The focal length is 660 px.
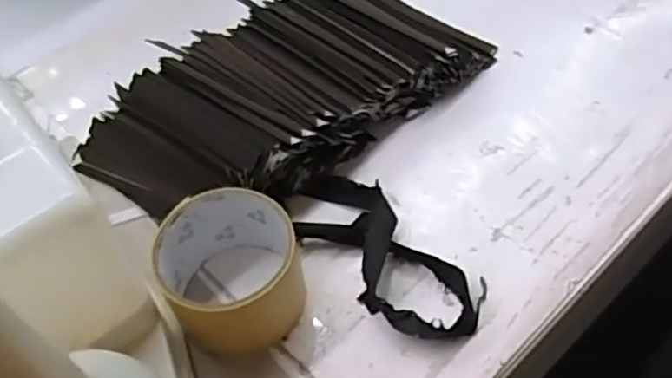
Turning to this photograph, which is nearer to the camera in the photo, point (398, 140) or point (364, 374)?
point (364, 374)

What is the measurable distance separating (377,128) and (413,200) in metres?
0.072

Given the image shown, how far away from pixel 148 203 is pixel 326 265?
0.445 feet

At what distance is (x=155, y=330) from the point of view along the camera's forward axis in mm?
377

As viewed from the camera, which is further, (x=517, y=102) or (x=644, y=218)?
(x=517, y=102)

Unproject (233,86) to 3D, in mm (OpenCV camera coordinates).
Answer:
(-75, -75, 481)

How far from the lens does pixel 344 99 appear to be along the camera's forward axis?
0.477 metres

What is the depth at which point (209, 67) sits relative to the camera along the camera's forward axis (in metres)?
0.496

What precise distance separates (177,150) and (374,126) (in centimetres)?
15.0

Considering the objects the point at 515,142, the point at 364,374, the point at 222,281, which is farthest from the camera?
the point at 515,142

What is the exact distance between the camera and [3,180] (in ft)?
0.955

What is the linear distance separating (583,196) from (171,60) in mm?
318

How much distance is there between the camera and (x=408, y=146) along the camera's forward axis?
49.4 centimetres

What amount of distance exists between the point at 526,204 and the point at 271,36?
238 millimetres

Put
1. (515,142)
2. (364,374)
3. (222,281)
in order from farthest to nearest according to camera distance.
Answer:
(515,142) > (222,281) > (364,374)

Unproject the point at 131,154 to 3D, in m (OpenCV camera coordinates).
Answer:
(-0.149, -0.025, 0.478)

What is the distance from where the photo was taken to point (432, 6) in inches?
22.91

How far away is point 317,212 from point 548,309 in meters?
0.168

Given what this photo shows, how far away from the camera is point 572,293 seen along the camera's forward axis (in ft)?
1.353

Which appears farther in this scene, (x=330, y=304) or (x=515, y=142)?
(x=515, y=142)

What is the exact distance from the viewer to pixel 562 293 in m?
0.412

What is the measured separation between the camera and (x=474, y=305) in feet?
1.353

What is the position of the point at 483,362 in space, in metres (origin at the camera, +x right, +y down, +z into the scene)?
(0.087, 0.103, 0.390)
